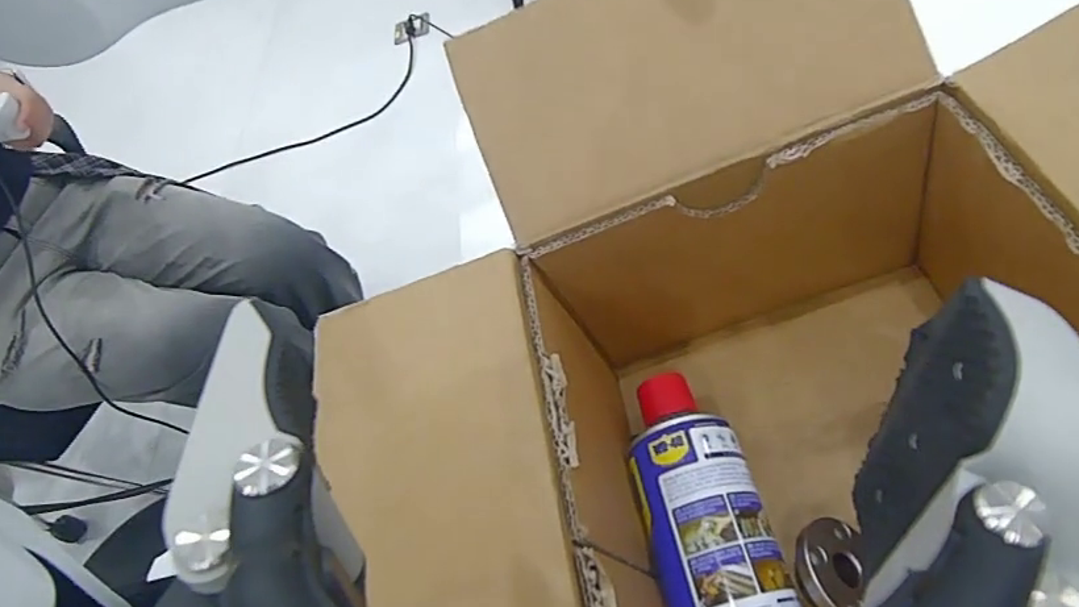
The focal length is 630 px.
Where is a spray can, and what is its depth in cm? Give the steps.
Pixel: (705, 523)
Edges: (646, 531), (761, 497)
Size in pixels = sqrt((761 - 646)**2 + (531 - 497)**2) = 120 px
Actual size ~ 6.3 cm
Depth = focal length * actual size / size in pixels = 630 * 6.3 / 120 = 33.1 cm
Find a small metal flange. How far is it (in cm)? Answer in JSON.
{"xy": [828, 569], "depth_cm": 31.9}
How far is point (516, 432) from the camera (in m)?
0.27
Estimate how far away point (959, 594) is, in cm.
6.3
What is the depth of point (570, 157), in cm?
33.6
